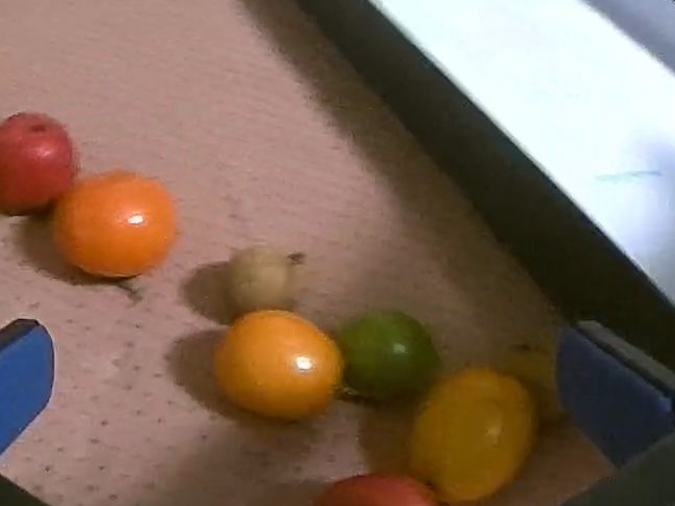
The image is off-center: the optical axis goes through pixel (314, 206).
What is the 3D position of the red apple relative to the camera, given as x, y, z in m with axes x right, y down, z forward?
[-0.097, 0.003, 0.256]
